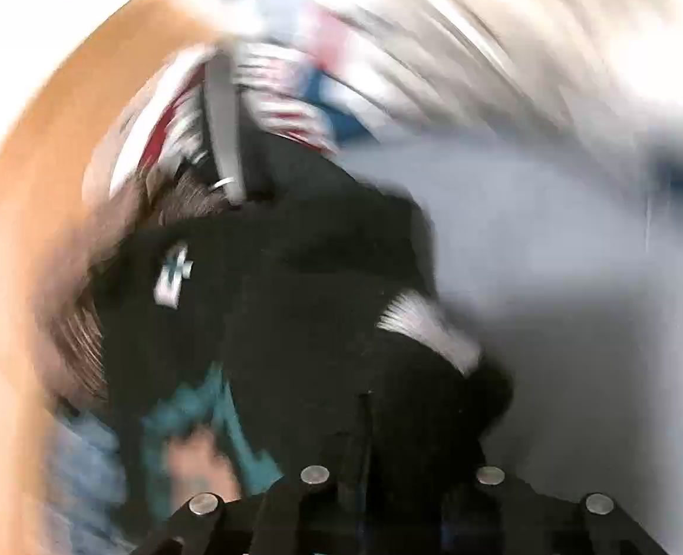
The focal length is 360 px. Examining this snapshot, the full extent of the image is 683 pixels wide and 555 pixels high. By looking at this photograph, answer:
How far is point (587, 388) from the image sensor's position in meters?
0.128

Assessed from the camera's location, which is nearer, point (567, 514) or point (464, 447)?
point (567, 514)

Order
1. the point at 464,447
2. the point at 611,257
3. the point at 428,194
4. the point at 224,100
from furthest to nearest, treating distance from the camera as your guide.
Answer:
1. the point at 224,100
2. the point at 428,194
3. the point at 611,257
4. the point at 464,447

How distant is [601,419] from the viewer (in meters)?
0.118

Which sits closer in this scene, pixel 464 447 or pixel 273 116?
pixel 464 447

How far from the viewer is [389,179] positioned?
0.904 feet

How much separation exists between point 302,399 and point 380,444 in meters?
0.053

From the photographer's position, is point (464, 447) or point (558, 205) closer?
point (464, 447)

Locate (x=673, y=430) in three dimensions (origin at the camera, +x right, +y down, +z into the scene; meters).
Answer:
(0.135, 0.062, 0.092)

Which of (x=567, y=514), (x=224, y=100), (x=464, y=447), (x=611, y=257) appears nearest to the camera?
(x=567, y=514)

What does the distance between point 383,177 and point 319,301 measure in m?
0.164

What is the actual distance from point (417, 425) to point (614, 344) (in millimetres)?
110

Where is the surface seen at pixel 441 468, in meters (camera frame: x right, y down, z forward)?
(0.025, 0.050, 0.083)

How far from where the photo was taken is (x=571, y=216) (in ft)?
0.559

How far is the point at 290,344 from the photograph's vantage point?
0.495ft

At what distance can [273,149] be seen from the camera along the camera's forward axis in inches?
12.55

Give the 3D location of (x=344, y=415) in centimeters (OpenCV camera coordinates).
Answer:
(0.0, 4.7, 11.8)

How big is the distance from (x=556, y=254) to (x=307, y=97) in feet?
0.809

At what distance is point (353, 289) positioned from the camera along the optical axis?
144 mm

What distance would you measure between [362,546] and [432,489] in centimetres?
2.9

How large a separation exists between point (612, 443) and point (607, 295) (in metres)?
0.071

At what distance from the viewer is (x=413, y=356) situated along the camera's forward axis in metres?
0.108

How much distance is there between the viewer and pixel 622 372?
0.397 feet
